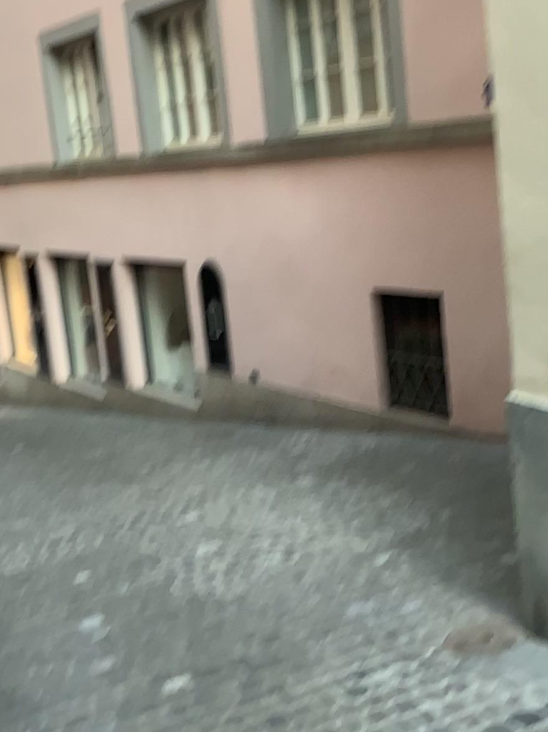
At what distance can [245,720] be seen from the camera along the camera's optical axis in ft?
11.1

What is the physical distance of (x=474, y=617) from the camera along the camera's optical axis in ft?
12.6

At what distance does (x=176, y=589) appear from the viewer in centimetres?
474

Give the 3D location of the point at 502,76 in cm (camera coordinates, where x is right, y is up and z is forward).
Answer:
(75, 95, 323)

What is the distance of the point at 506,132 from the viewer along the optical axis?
3.26 metres

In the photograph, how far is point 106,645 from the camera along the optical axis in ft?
13.9

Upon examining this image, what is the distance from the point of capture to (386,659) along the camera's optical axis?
3645 millimetres

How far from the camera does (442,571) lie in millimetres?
4393

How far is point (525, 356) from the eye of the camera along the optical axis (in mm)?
3396

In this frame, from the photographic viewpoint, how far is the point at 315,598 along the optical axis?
4.34 m
